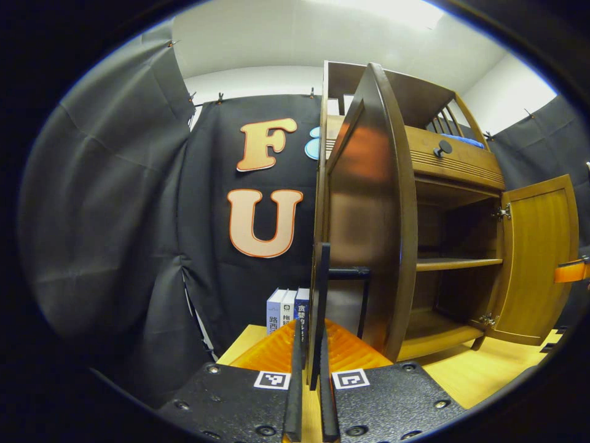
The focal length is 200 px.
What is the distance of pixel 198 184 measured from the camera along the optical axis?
0.838 m

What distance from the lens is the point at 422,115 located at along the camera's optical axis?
69.1 cm

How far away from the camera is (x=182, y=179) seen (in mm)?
809

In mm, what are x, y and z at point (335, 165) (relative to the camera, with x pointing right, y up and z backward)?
(68, 109, -321)

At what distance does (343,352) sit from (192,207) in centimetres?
90.0

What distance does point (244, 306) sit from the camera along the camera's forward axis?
82.0 cm

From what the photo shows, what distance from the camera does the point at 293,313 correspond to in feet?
1.479

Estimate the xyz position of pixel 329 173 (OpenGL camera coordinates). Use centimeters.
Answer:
(6.5, 10.5, -36.7)

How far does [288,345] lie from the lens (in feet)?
0.305

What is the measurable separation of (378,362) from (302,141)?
908mm

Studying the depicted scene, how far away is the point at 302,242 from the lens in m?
0.789

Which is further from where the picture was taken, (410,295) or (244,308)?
(244,308)

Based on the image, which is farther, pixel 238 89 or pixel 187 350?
pixel 238 89

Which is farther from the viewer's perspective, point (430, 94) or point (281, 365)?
point (430, 94)

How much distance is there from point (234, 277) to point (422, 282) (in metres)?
0.830

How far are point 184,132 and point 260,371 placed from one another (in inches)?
44.52

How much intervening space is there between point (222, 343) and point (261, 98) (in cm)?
154.0

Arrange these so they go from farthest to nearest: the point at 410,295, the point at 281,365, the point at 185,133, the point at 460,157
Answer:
1. the point at 185,133
2. the point at 460,157
3. the point at 410,295
4. the point at 281,365

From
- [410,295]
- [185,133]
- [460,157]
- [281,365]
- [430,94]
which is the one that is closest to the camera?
[281,365]

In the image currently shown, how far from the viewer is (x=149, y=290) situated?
21.63 inches

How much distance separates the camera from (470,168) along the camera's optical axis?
0.344 meters

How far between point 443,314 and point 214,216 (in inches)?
44.36

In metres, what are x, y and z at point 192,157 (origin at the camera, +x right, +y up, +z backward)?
(-0.517, 0.364, -0.844)
